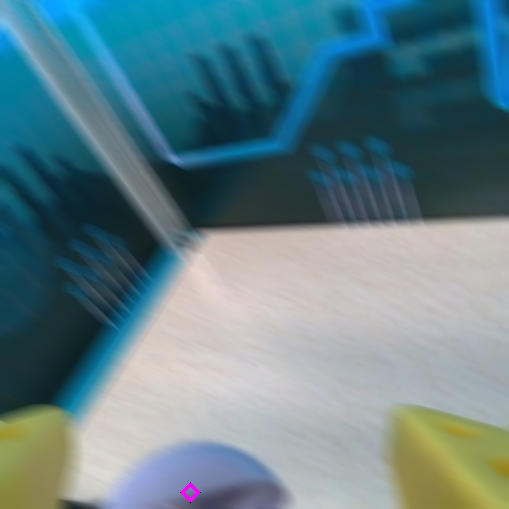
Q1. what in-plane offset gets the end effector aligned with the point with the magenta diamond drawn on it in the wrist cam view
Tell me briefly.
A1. You'd go 9 millimetres to the left and 26 millimetres down.

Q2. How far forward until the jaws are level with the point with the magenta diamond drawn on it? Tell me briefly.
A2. Approximately 6 millimetres.

